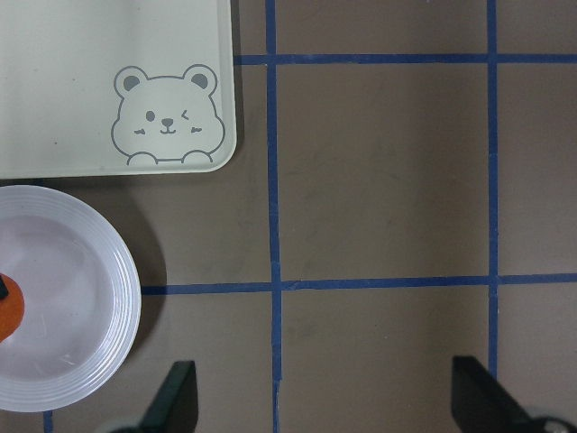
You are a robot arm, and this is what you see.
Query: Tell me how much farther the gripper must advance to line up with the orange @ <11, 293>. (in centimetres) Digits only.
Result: 21.1
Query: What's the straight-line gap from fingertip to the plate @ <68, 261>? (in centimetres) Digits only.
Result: 36.3
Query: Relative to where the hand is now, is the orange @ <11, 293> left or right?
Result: left
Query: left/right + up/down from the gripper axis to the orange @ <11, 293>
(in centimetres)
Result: left by 26.3 / down by 3.5
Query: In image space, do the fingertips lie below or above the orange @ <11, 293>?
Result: below
